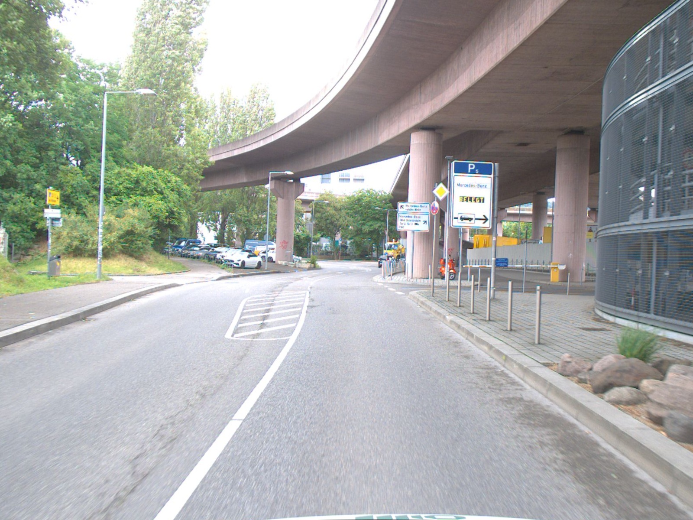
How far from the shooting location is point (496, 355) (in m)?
10.7

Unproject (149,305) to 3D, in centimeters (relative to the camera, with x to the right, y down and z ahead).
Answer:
(-567, 126, 2042)

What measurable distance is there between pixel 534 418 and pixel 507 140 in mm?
43684

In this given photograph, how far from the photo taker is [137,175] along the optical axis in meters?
48.3

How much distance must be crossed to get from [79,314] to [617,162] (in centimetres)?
1284

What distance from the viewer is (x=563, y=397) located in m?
7.41

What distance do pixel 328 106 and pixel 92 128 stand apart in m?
16.2

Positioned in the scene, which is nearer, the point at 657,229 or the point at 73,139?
the point at 657,229

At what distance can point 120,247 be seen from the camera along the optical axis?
42.1m

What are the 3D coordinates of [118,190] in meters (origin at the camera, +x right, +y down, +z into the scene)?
(-15.61, -4.56, 48.47)

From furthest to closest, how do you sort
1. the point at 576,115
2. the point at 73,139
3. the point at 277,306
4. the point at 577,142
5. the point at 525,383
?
the point at 73,139 > the point at 577,142 > the point at 576,115 > the point at 277,306 > the point at 525,383

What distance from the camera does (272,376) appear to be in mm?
8895

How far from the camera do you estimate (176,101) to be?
54.9 m

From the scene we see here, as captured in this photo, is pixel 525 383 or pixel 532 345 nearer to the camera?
pixel 525 383

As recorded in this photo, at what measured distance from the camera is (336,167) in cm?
6848

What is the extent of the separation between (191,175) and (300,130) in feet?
37.9

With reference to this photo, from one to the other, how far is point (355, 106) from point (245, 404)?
147 ft

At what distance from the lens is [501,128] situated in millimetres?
42942

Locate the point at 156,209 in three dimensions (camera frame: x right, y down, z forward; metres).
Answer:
(-12.54, -3.18, 46.65)

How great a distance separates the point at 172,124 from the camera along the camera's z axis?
177ft

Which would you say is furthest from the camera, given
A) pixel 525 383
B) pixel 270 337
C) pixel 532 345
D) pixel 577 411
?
pixel 270 337

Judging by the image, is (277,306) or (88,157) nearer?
(277,306)

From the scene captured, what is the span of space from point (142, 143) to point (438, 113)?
33.8 m
